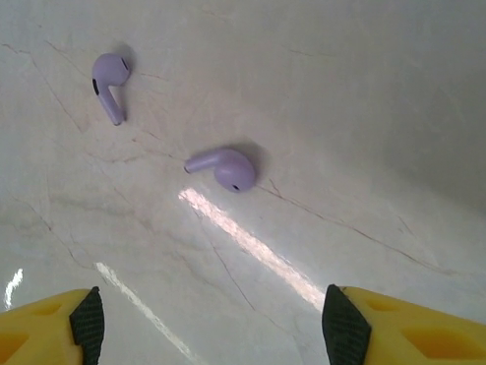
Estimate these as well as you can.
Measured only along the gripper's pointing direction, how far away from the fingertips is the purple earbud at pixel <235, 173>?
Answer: That'd be 0.064 m.
